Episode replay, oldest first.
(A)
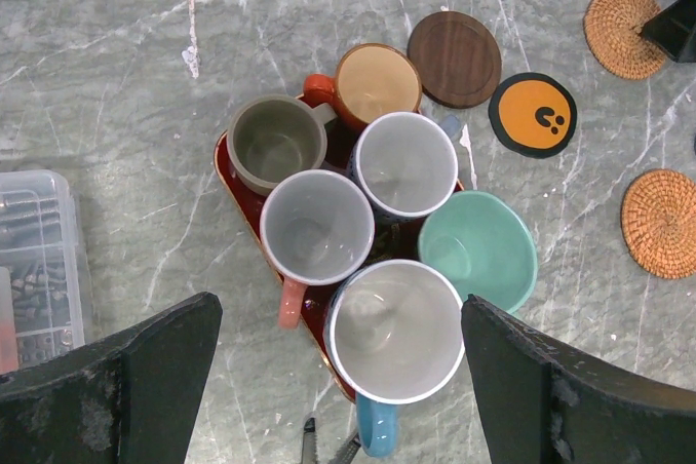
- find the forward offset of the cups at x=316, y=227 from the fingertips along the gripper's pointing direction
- 5.7in.
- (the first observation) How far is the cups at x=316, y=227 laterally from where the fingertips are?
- 1.0in left.
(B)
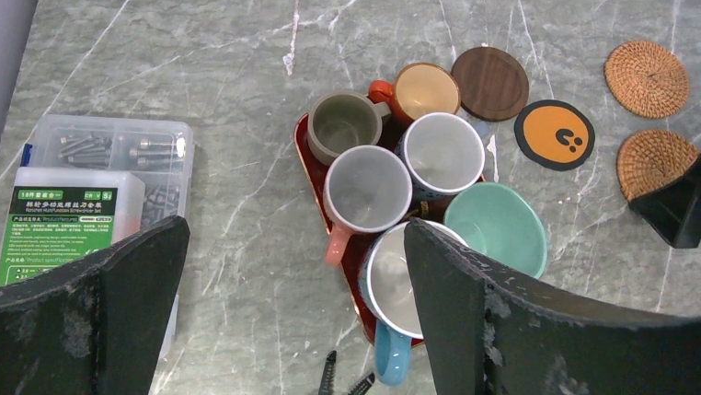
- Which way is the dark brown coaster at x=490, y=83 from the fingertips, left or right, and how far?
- 8.0in right.
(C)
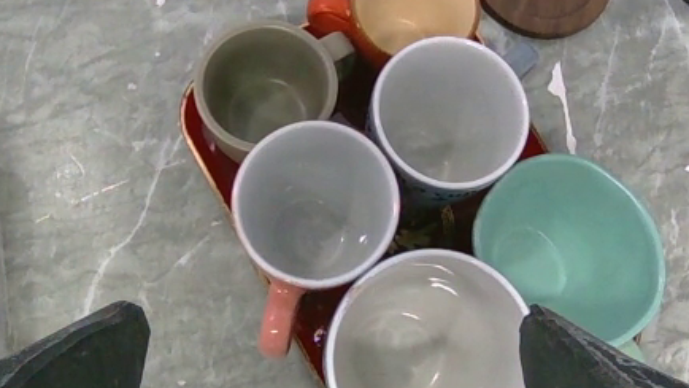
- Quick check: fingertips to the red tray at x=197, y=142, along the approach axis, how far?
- 6.9in.
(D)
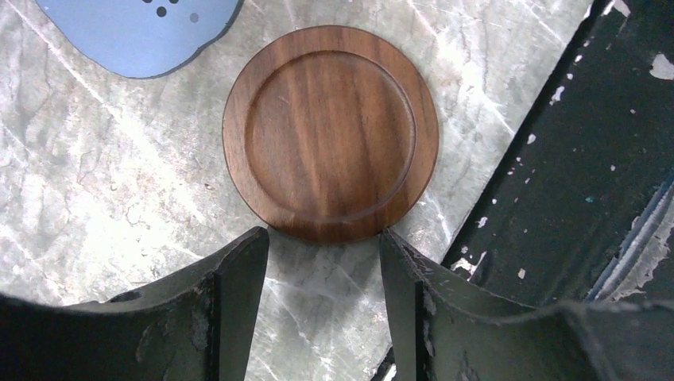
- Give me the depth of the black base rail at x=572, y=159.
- 5.7in.
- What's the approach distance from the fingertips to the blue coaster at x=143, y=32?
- 2.4in.
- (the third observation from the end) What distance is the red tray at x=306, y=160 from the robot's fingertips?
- 9.3in.
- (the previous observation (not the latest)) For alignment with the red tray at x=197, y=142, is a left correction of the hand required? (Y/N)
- Y.
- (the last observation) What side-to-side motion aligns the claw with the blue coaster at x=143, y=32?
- 3.0in left.
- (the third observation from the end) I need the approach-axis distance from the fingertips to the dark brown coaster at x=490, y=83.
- 11.0in.
